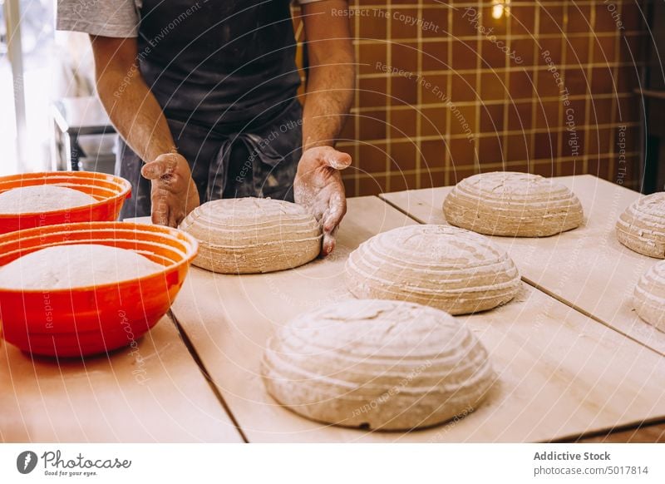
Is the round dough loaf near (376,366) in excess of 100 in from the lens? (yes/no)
no
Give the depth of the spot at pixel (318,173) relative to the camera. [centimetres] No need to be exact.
165 cm
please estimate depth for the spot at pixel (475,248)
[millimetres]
1432 mm
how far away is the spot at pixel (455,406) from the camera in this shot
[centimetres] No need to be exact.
117 cm
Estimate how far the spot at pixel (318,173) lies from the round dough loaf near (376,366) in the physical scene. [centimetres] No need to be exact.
54 cm
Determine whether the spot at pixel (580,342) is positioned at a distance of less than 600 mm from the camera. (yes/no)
no
